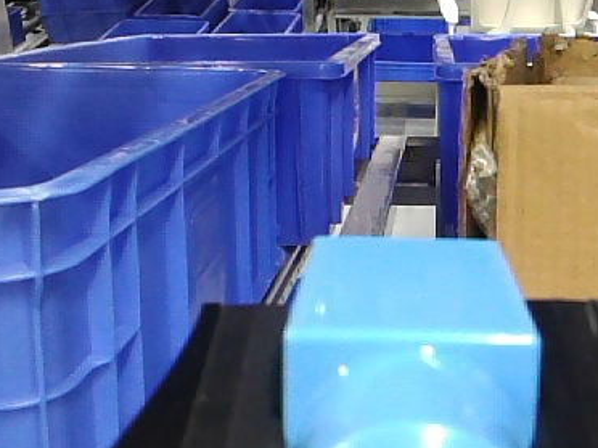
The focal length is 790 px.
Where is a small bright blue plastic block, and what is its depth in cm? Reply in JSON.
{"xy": [413, 346], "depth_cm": 9.1}
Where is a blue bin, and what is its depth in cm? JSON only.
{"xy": [68, 219], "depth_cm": 28.1}
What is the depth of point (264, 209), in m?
0.597
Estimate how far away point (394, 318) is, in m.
0.094
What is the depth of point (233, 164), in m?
0.512
